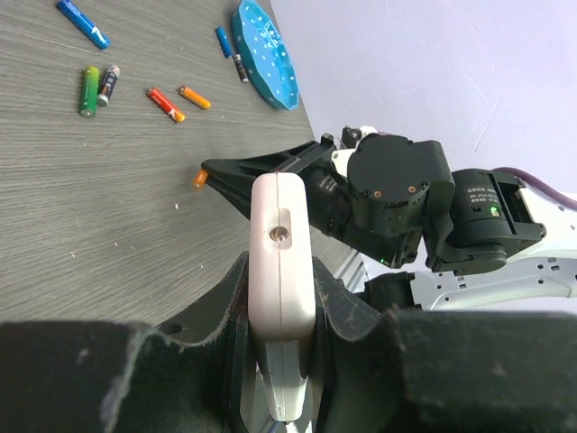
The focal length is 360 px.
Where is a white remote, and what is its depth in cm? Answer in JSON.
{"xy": [281, 281], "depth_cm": 8.4}
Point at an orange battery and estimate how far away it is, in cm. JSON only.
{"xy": [187, 92], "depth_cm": 38.6}
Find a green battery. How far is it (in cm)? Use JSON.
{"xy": [91, 72], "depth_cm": 27.4}
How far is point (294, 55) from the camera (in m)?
0.815
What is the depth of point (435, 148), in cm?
23.5
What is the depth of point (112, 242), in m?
0.261
